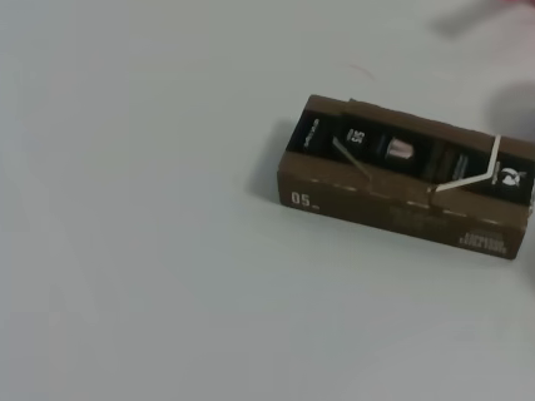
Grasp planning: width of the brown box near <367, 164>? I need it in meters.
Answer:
I'd say 0.074 m.
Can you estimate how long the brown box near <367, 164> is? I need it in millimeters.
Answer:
Best guess, 150 mm.
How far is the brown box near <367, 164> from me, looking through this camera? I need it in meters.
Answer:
Maybe 0.458 m.
